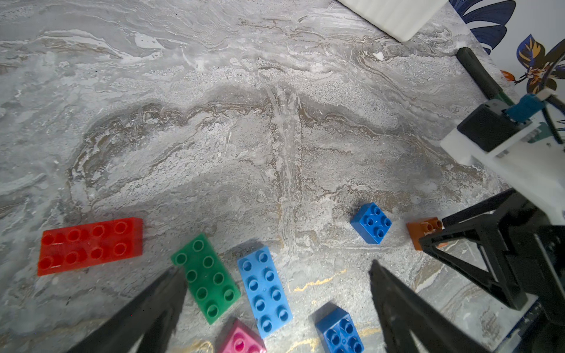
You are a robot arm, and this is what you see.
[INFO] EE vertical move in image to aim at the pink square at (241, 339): down
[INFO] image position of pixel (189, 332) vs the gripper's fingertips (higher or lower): lower
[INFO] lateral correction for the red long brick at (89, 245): left
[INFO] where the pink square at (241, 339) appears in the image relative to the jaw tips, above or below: below
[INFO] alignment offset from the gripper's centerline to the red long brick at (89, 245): 15.6 cm left, then 4.0 cm down
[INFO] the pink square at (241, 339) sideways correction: 3.1 cm left
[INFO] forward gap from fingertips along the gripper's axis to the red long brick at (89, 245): 5.6 cm
